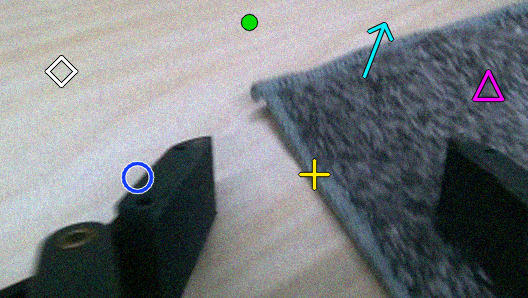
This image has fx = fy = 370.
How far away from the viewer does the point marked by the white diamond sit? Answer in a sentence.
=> The depth is 12.7 cm.
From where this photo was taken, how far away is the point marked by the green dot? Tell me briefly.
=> 14.1 cm.
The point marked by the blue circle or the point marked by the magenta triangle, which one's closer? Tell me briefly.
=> Going with the point marked by the blue circle.
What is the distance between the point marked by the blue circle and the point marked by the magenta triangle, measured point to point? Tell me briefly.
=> Looks like 13.0 cm.
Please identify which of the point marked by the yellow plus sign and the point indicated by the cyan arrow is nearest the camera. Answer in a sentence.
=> The point marked by the yellow plus sign is closer to the camera.
